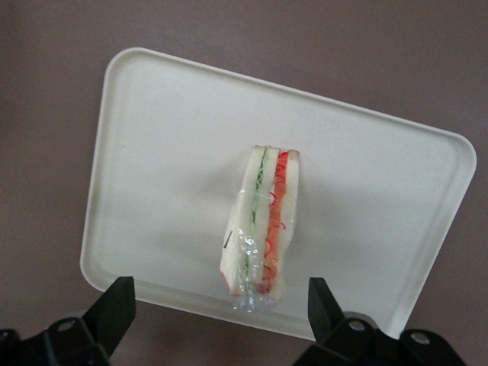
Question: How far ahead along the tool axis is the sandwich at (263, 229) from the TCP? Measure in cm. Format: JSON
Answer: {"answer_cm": 8.0}

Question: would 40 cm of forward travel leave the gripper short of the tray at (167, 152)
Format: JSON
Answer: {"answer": false}

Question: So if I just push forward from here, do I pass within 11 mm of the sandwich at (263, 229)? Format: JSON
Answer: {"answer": false}

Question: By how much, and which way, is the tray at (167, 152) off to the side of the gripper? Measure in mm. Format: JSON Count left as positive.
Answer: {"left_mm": 68}

